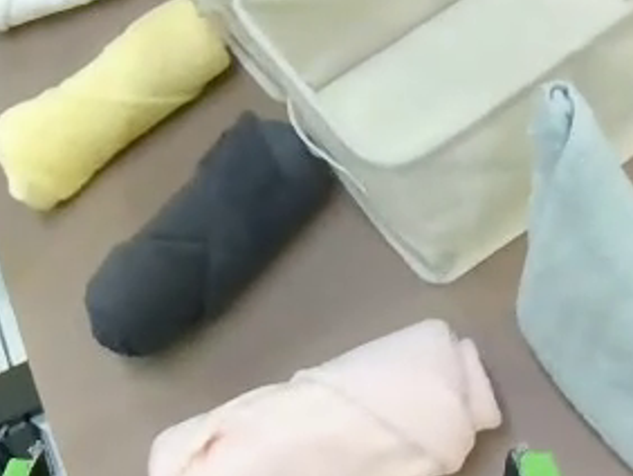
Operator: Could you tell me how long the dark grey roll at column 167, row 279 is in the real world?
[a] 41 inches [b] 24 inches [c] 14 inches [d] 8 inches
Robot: d
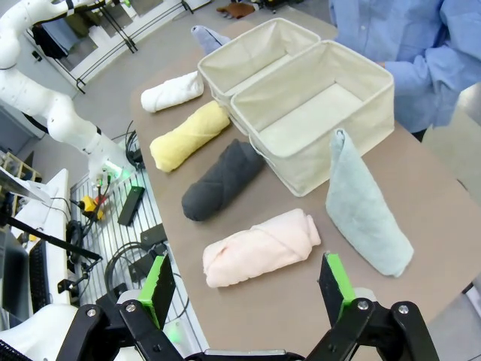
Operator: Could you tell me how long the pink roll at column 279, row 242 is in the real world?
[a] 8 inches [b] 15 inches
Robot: a
